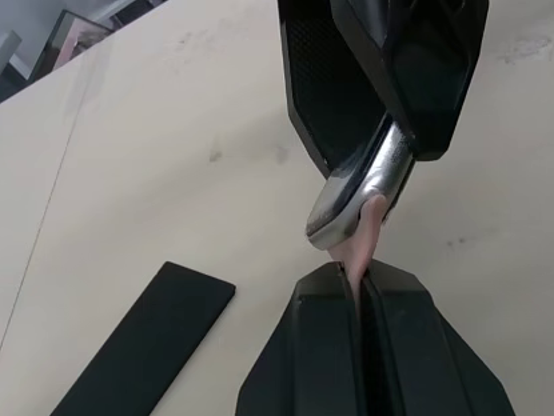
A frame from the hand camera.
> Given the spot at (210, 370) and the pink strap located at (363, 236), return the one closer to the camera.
pink strap located at (363, 236)
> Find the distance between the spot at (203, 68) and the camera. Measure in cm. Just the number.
45.8
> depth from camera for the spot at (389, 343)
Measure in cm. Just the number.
6.7
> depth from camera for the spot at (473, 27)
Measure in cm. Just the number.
9.4
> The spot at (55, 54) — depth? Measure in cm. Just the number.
101.5
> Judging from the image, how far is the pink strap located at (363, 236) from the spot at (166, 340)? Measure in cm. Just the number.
18.5
